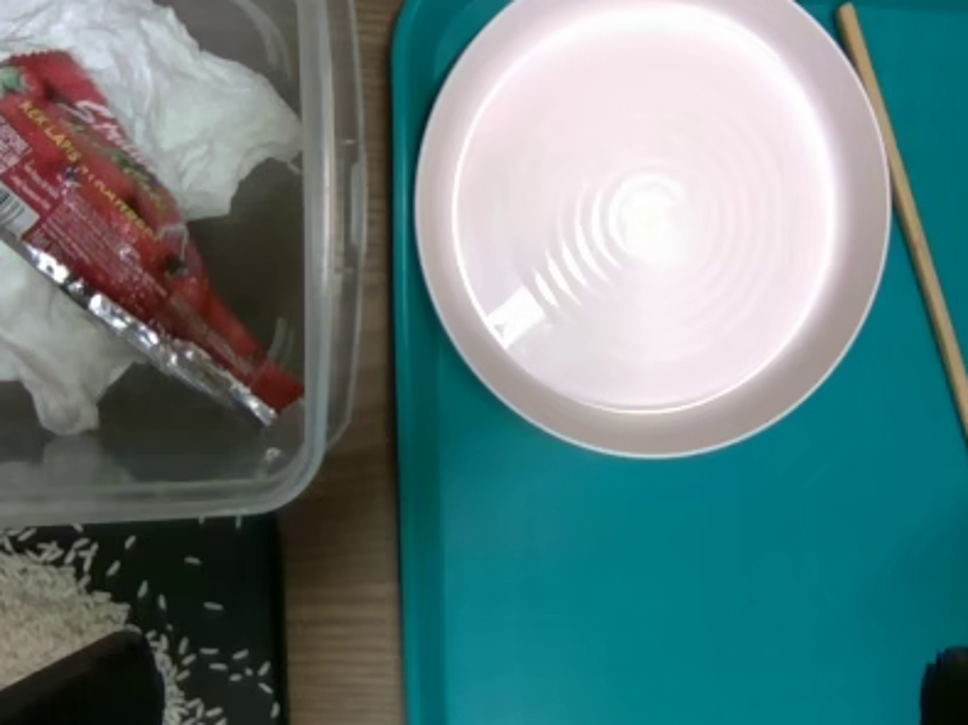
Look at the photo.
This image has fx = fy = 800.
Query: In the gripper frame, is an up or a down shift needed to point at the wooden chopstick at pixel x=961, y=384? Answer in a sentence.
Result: The gripper should go down.
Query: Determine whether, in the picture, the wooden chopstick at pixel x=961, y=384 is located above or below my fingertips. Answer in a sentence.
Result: The wooden chopstick at pixel x=961, y=384 appears above the fingertips in the picture.
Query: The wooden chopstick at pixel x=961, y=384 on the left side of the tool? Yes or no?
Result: no
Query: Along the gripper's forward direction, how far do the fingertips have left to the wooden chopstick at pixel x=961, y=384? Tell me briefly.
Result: 0.249 m in the pointing direction.
